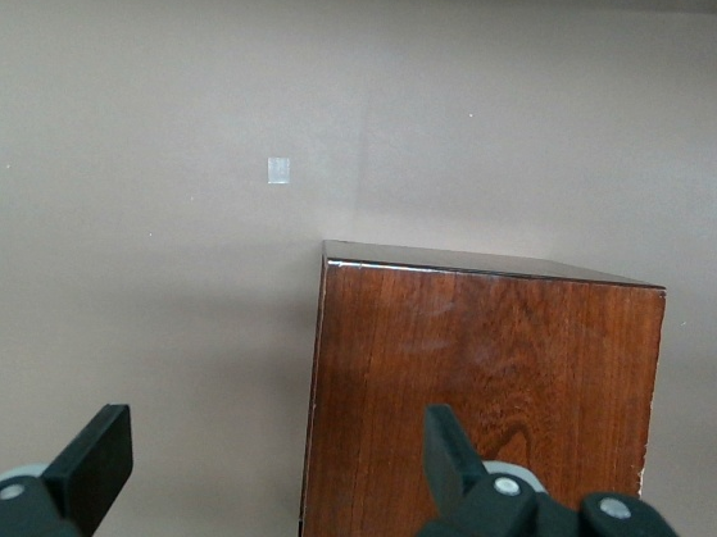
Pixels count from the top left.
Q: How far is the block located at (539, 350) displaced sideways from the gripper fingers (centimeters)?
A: Right 18.3 cm.
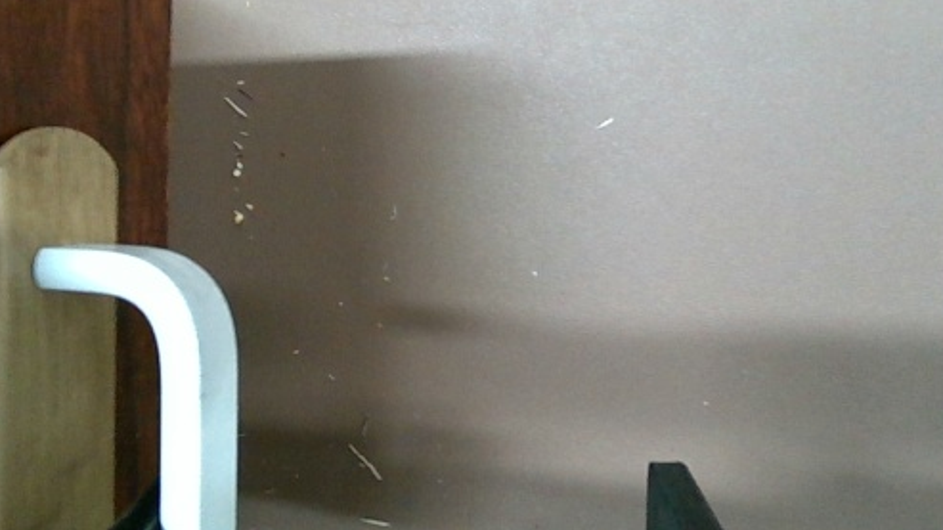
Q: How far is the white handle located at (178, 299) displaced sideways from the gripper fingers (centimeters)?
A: Left 4.0 cm.
